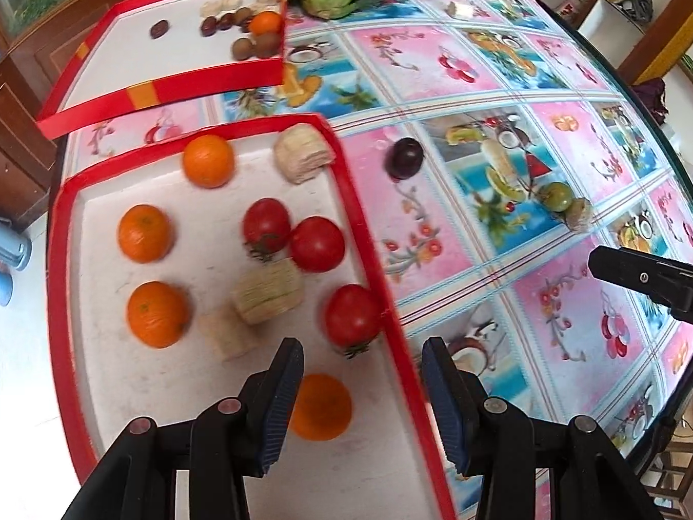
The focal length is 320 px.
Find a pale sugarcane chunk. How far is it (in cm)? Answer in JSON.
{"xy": [268, 291], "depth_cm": 15.2}
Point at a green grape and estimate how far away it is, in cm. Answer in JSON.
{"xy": [555, 196], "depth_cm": 21.7}
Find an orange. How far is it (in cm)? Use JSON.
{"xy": [321, 416], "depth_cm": 13.6}
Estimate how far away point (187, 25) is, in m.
0.250
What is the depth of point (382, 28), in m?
0.285
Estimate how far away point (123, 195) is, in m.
0.180
